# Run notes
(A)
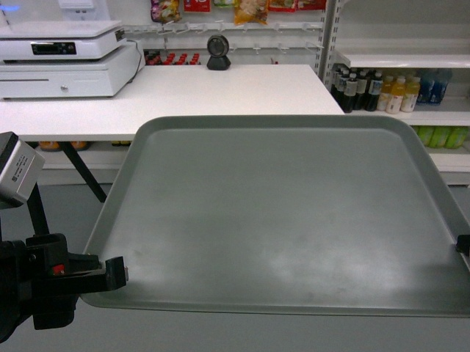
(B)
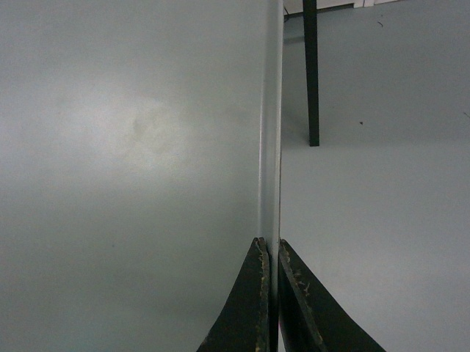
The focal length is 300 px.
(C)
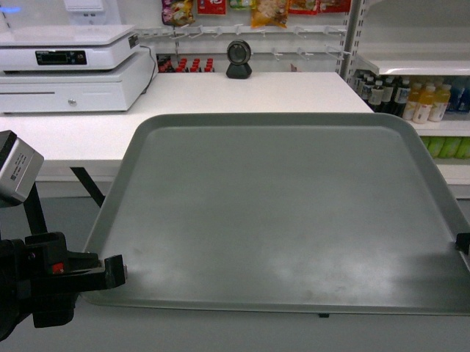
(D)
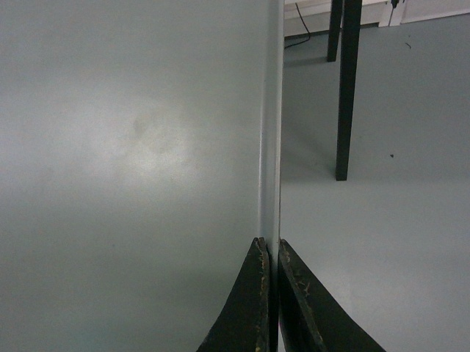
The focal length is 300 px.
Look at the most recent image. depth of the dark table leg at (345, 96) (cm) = 75.9
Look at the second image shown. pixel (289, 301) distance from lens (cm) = 7.6
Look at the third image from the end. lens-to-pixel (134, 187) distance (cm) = 12.0
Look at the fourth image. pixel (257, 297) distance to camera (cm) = 7.0
